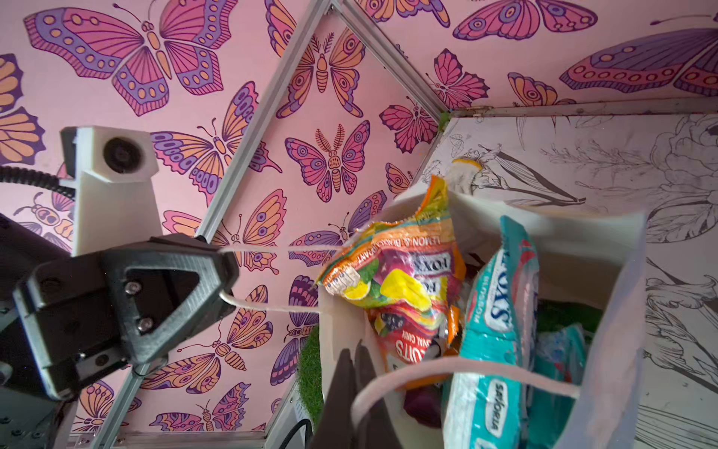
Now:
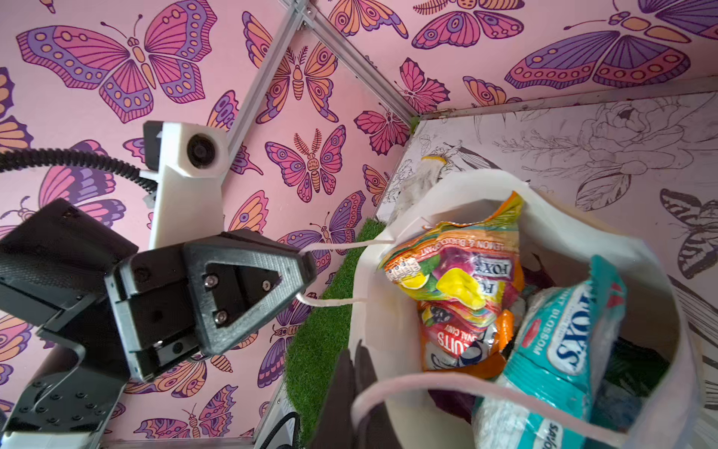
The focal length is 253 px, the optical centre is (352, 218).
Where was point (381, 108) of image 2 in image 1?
[408, 102]
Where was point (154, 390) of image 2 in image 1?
[169, 386]
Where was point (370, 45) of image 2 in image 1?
[402, 32]
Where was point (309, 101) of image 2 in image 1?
[333, 93]
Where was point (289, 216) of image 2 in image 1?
[307, 216]
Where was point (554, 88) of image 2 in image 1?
[619, 91]
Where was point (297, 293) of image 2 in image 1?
moved
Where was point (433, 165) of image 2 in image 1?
[467, 170]
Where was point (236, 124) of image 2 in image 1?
[256, 118]
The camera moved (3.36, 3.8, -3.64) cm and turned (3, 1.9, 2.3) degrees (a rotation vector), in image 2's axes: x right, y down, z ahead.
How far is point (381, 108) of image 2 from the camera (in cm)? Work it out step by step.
Match in image 1: (408, 102)
Lens distortion: small, but non-square pixels can throw off triangulation
Depth ≈ 71.5 cm
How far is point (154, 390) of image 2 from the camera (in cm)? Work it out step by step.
Match in image 1: (169, 386)
Lens distortion: small, but non-square pixels can throw off triangulation
Depth ≈ 59.8 cm
